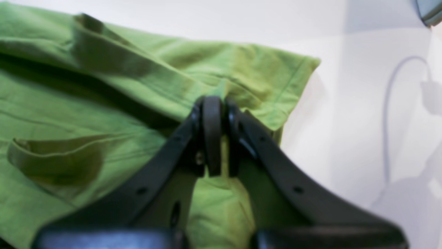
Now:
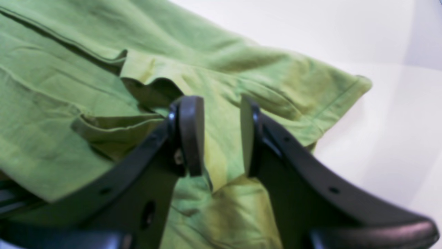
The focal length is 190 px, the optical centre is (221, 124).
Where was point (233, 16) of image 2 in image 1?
[169, 21]
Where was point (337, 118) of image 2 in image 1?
[296, 98]
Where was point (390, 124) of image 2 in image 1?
[354, 94]
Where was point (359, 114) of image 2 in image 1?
[320, 90]
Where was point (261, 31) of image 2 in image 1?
[200, 30]
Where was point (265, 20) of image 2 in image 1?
[202, 19]
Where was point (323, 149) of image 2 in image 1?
[291, 134]
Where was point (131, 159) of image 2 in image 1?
on the gripper
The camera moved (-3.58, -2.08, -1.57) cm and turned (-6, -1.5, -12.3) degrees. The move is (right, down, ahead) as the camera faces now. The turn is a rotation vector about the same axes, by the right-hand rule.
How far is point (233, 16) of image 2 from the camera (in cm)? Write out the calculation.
Match in image 1: (169, 21)
Lens distortion: small
Corrected for the turn = (169, 21) rotated by (6, 1.5, 12.3) degrees = (198, -15)
Shift in x = 198 - 233 = -35 px
Pixels from centre = 198 - 221 = -23 px
Depth = (focal length * move right - pixels from centre * move ahead) / shift = (190 * (-3.58) - (-23) * (-1.57)) / (-35) = (-680.2 - 36.11) / (-35) = -716.31 / (-35) = 20.5 cm
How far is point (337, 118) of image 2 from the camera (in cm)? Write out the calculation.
Match in image 1: (296, 98)
Lens distortion: small
Corrected for the turn = (296, 98) rotated by (6, 1.5, 12.3) degrees = (309, 95)
Shift in x = 309 - 337 = -28 px
Pixels from centre = 309 - 221 = 88 px
Depth = (focal length * move right - pixels from centre * move ahead) / shift = (190 * (-3.58) - 88 * (-1.57)) / (-28) = (-680.2 - (-138.16)) / (-28) = -542.04 / (-28) = 19.4 cm
